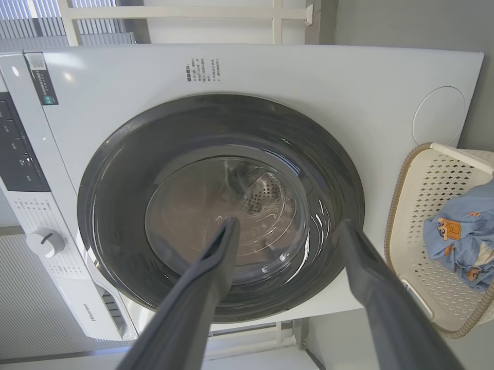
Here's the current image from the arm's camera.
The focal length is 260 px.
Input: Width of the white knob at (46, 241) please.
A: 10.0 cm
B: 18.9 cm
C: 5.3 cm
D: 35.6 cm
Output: C: 5.3 cm
